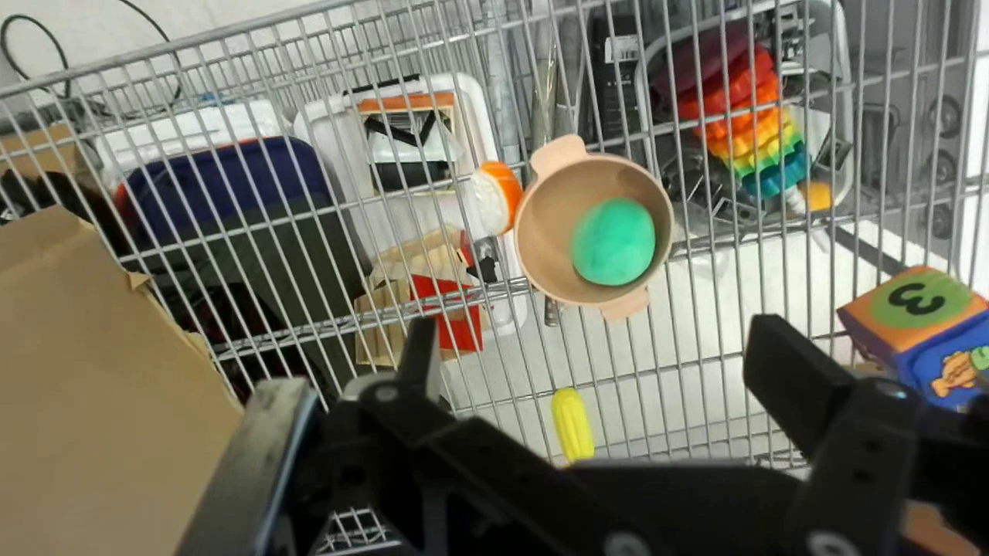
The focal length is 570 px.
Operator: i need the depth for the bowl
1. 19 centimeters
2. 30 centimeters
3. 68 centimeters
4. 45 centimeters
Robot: 4. 45 centimeters
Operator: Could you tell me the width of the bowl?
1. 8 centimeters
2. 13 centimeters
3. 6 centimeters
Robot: 2. 13 centimeters
